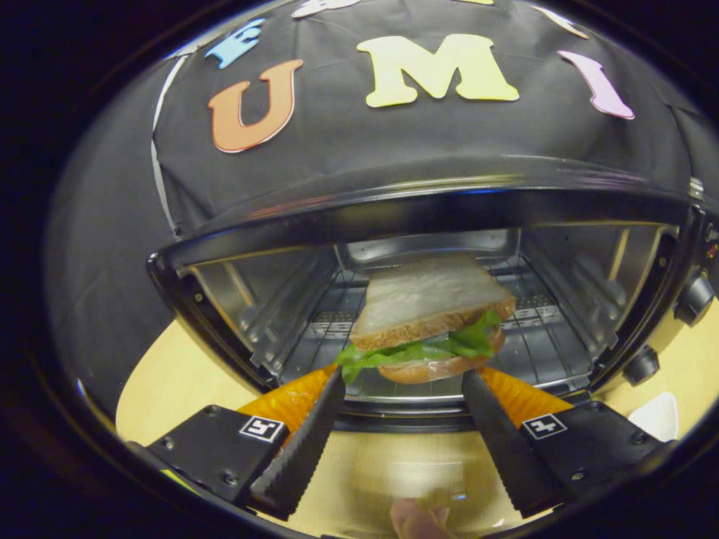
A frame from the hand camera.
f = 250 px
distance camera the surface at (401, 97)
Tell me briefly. 384mm.
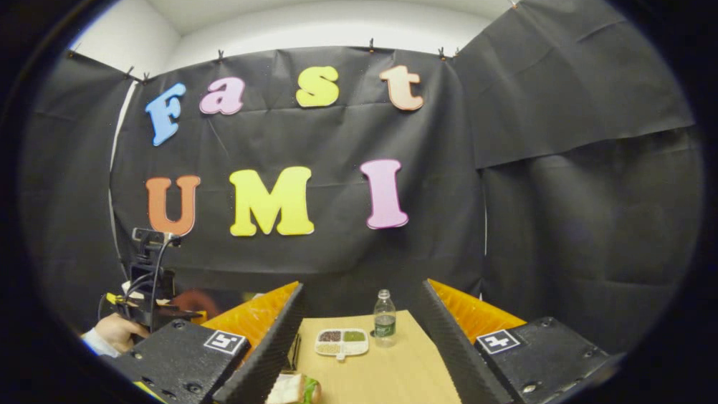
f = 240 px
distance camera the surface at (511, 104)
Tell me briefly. 667mm.
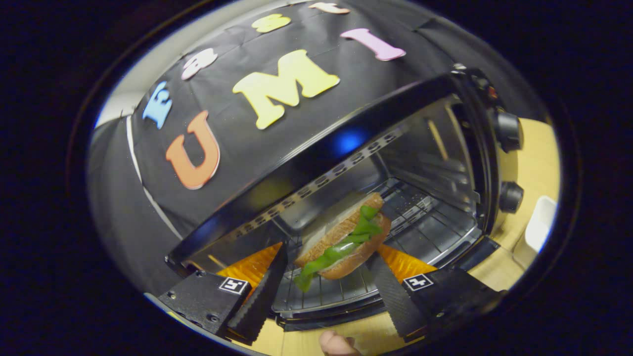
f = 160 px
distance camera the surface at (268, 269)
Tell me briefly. 92mm.
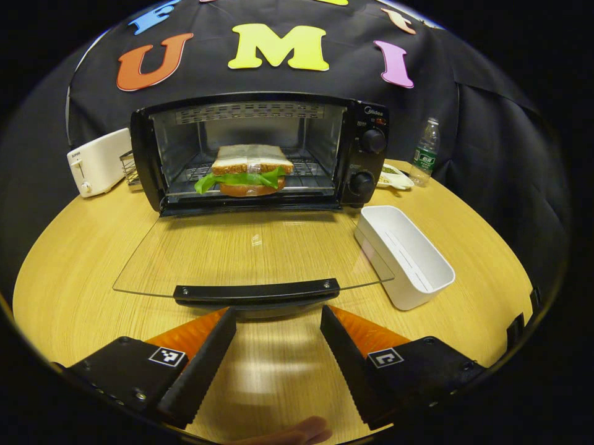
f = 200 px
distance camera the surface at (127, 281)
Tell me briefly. 156mm.
